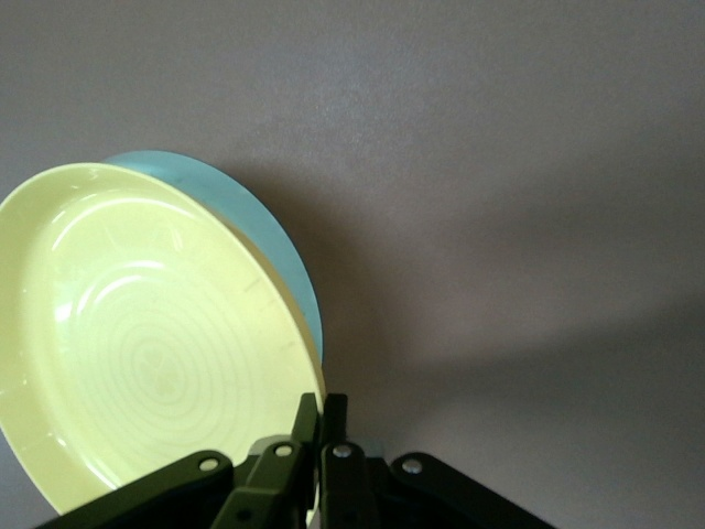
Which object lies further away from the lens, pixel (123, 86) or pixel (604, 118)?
pixel (123, 86)
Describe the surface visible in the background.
It is a plain, smooth-looking grey surface with soft shadows across it.
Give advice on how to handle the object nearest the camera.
Grip the plate firmly by its rim and keep it steady so that it doesn't slip or knock against the one behind it.
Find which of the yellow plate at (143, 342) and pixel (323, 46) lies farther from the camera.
the yellow plate at (143, 342)
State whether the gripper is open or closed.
The gripper's fingers are closed or nearly closed, with their tips close together at the plate's rim.
